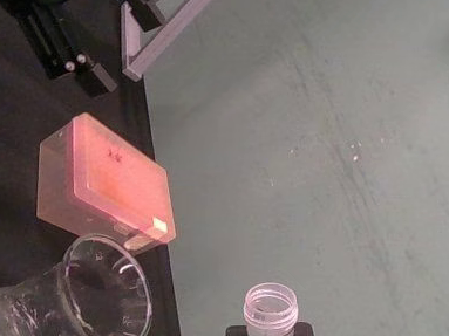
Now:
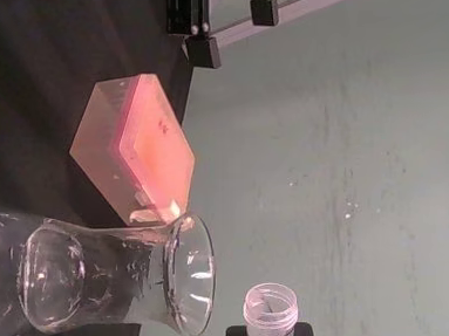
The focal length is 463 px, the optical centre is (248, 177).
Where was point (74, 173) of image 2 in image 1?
[50, 233]
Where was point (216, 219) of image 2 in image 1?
[236, 213]
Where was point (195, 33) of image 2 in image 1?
[72, 69]
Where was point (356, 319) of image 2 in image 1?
[400, 250]
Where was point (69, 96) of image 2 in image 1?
[16, 166]
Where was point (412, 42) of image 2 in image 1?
out of view
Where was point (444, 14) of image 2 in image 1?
out of view
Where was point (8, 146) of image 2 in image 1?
out of view
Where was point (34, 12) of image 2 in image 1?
out of view
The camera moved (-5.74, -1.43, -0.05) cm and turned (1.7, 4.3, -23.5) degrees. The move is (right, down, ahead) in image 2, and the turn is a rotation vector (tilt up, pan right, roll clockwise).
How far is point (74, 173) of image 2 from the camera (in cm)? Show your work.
Match in image 1: (50, 233)
Lens distortion: small
Without the rotation = (50, 233) rotated by (-1.7, -4.3, 23.5) degrees = (-1, 155)
Parallax in x = -1 - 74 = -75 px
Pixels from centre = -1 - 248 = -249 px
Depth = (focal length × move right - pixels from centre × move ahead) / parallax = (463 × (-5.74) - (-249) × (-0.05)) / (-75) = (-2657.62 - 12.45) / (-75) = -2670.07 / (-75) = 35.6 cm
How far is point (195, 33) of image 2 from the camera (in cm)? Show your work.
Match in image 1: (72, 69)
Lens distortion: small
Without the rotation = (72, 69) rotated by (-1.7, -4.3, 23.5) degrees = (91, 11)
Parallax in x = 91 - 195 = -104 px
Pixels from centre = 91 - 248 = -157 px
Depth = (focal length × move right - pixels from centre × move ahead) / parallax = (463 × (-5.74) - (-157) × (-0.05)) / (-104) = (-2657.62 - 7.85) / (-104) = -2665.47 / (-104) = 25.6 cm
